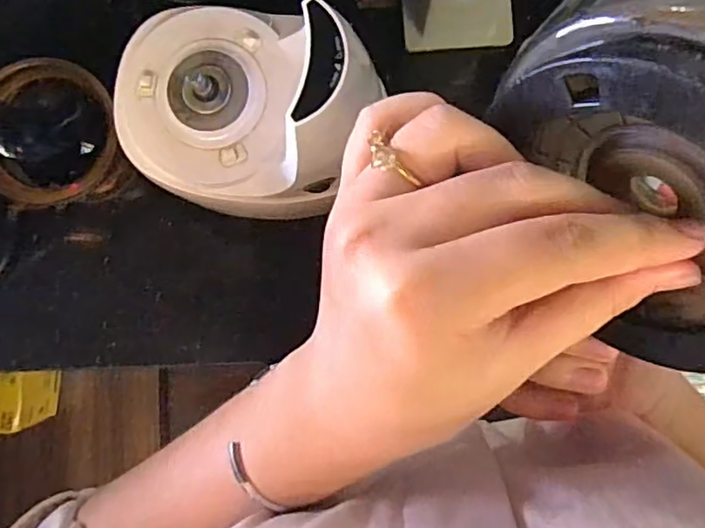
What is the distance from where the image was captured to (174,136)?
0.418 meters

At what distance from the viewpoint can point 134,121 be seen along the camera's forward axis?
16.50 inches

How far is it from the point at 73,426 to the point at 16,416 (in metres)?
0.152

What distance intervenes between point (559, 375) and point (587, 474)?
3.6 centimetres

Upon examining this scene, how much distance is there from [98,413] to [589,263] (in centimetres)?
140.3

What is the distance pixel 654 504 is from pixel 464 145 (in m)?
0.137

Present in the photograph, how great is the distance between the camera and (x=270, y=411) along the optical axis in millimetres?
240

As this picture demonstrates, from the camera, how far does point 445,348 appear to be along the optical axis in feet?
0.535

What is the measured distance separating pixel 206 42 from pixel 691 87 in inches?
13.60

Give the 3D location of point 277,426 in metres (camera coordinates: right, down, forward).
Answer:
(-0.028, 0.059, 0.236)

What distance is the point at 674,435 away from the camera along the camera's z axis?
1.037 ft

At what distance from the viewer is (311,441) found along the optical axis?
0.225 meters

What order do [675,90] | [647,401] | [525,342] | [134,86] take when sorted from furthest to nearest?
[134,86], [647,401], [525,342], [675,90]

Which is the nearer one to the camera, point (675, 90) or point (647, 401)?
point (675, 90)

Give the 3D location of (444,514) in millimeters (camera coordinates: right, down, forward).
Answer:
(33, 86, 223)

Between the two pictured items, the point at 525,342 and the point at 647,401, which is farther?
the point at 647,401

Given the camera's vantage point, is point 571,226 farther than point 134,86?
No

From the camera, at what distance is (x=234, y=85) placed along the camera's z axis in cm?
41.0

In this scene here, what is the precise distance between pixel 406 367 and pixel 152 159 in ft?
1.038

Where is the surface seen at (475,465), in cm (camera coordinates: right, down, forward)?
(5.0, 8.0, 25.4)

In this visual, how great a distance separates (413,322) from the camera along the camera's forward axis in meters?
0.157

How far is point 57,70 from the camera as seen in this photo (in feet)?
1.564

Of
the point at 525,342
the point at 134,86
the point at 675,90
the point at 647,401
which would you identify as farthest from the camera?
the point at 134,86
